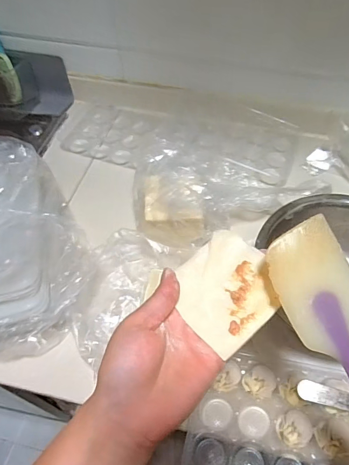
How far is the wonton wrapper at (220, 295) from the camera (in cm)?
27.7
